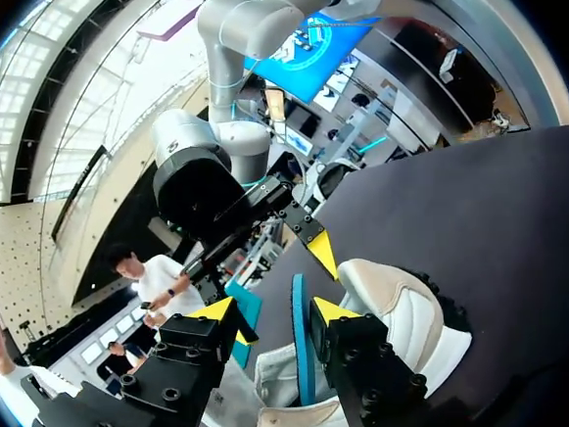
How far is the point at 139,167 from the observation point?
4.531 meters

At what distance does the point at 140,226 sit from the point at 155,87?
160.58 inches

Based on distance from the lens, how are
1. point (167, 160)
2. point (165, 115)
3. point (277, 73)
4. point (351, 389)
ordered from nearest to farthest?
point (351, 389) → point (167, 160) → point (165, 115) → point (277, 73)

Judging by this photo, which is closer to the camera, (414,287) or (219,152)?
(414,287)

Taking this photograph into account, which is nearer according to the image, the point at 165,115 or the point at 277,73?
the point at 165,115

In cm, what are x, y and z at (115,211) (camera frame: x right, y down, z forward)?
(-472.3, -11.6, 437.8)

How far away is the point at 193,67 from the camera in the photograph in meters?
4.168

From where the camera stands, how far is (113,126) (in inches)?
156.52

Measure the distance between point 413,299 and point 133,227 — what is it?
22.137 ft

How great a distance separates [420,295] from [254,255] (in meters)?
3.256

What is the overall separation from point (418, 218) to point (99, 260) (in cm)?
728.8

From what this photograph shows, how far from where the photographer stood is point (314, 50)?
1051 millimetres

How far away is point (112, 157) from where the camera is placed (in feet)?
13.895

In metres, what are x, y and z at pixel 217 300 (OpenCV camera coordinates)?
(-0.059, 0.077, 0.166)

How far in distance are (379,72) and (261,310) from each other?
1.943 metres

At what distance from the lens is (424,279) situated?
114mm

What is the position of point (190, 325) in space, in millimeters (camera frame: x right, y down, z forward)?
(-42, 50, 76)

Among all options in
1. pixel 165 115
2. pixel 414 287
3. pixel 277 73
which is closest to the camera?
pixel 414 287

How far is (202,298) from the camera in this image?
17.0 centimetres

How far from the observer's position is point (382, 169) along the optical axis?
1.818 feet

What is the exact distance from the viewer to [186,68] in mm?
4063

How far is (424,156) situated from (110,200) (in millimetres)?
6544
